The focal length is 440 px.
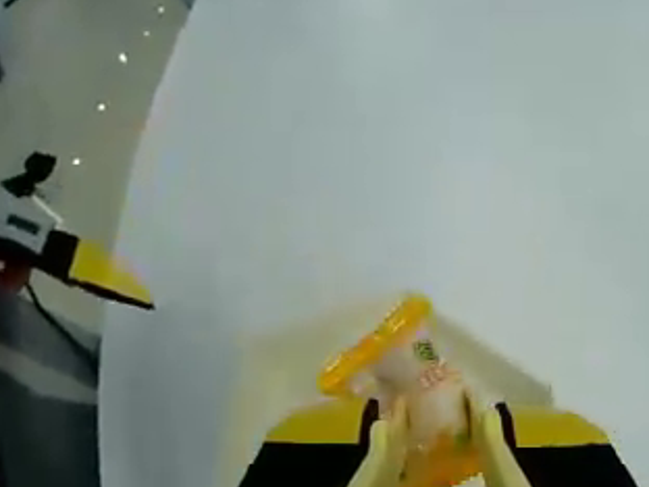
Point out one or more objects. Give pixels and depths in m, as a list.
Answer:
- packet (402, 361): 0.140 m

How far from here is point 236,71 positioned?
0.544 meters

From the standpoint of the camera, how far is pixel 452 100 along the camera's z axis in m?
0.441

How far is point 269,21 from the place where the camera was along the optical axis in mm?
618

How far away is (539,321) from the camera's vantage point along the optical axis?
289mm

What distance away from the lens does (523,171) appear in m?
0.369

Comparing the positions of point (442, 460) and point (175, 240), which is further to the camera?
point (175, 240)

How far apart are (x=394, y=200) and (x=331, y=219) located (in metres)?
0.057

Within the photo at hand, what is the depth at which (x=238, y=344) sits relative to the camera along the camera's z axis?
1.073ft

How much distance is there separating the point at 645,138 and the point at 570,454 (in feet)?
1.446

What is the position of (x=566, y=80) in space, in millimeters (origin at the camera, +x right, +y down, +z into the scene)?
(279, -195, 436)

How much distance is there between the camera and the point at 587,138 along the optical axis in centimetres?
38.0

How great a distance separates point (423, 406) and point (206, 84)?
1.712 ft

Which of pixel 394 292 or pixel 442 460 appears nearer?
pixel 442 460

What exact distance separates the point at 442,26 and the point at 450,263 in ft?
1.255

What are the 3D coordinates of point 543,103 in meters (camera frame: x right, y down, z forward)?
(0.235, -0.154, 0.419)

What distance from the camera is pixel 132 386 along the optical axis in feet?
1.058

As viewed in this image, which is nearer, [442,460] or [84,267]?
[442,460]
